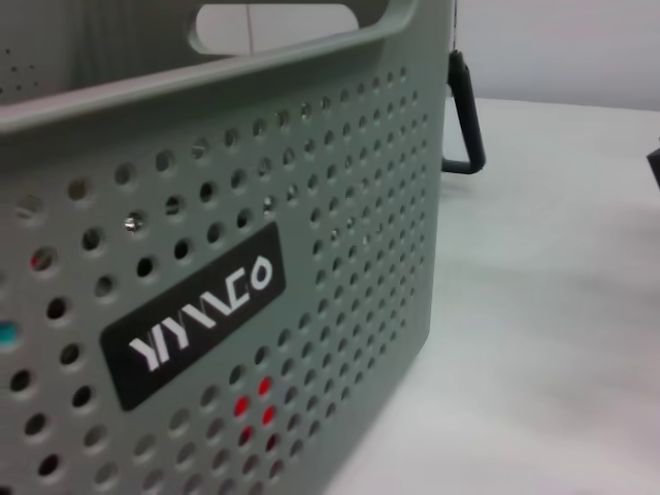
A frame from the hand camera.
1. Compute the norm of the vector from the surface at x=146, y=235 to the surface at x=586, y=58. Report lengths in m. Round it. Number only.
0.74
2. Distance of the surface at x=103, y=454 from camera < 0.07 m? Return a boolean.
False
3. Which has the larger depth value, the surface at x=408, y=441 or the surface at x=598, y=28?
surface at x=598, y=28
